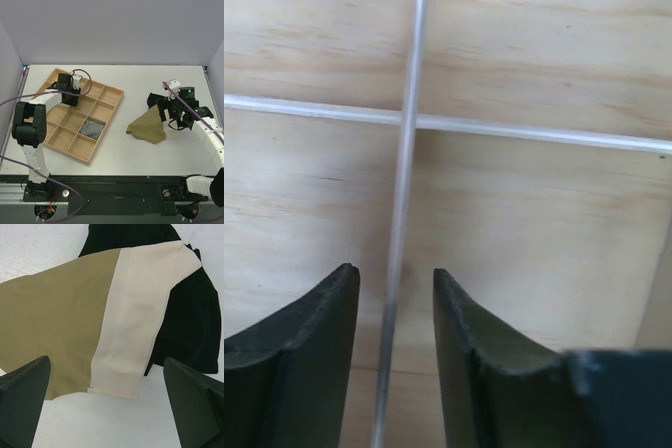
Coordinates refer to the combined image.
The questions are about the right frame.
Query: Depth of the surface at (357,345) minus depth of the surface at (279,77), in centimetres?
Result: 2.9 centimetres
Query: Depth of the surface at (618,281) minus depth of the surface at (345,269), in centimetres?
Result: 3.8 centimetres
Query: What's the depth to the surface at (402,386), in centimetres?
Result: 17.7 centimetres
Query: From the camera, how far is the surface at (547,154), in centimetres?
Result: 15.5 centimetres
Query: How far is the surface at (547,154) away from the surface at (345,269), in centimetres?
Result: 8.5 centimetres
Query: How far back from the lens is the surface at (601,156), in centimetres?
Result: 15.8 centimetres
